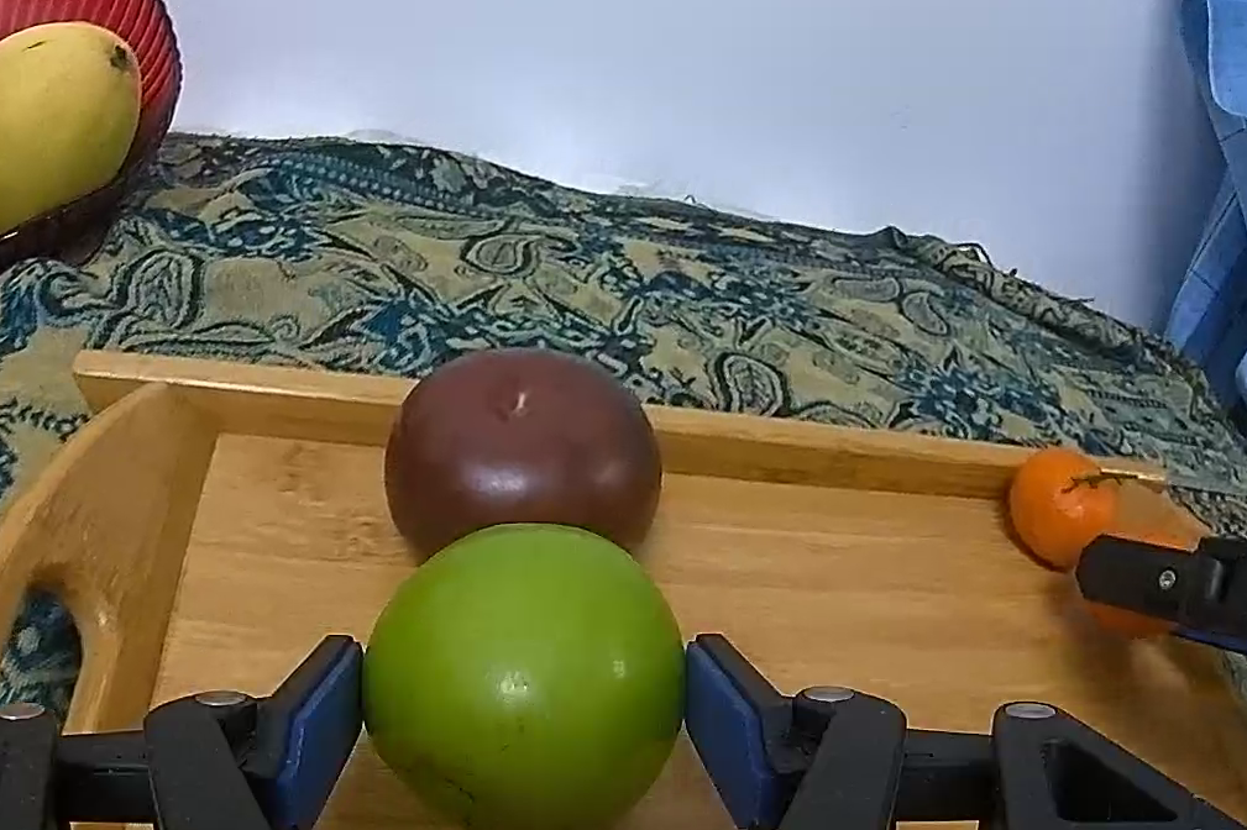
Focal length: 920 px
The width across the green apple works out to 5.0 cm.
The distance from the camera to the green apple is 12.5 cm.
